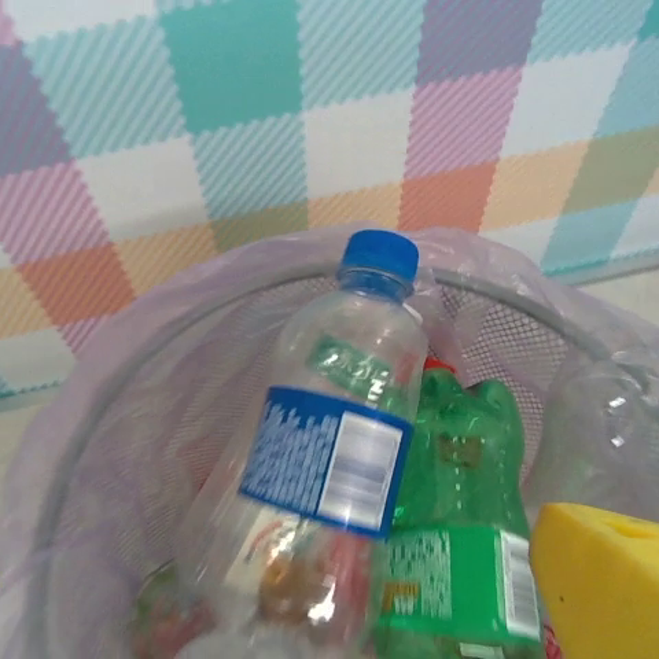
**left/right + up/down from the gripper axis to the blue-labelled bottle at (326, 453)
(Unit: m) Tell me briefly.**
The gripper should go 0.022 m right and 0.041 m down.

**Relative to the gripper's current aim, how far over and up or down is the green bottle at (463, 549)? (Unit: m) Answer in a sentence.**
The gripper is lined up with the green bottle at (463, 549) once it moves 0.072 m right and 0.079 m down.

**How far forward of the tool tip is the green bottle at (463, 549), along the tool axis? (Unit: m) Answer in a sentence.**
In the pointing direction, the distance still to close between the jaws and the green bottle at (463, 549) is 0.067 m.

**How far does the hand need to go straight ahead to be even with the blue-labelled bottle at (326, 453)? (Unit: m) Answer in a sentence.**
Ignoring sideways offset, the blue-labelled bottle at (326, 453) is ahead of the fingertips along the gripper's pointing direction by 0.074 m.

